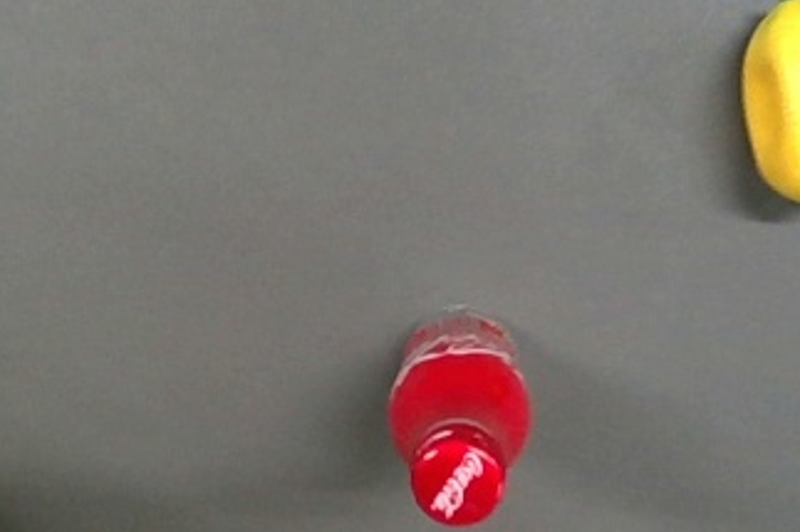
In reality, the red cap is 26 millimetres wide.
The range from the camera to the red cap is 268 millimetres.
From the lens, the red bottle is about 313 millimetres away.
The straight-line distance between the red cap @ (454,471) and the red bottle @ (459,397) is 48 millimetres.
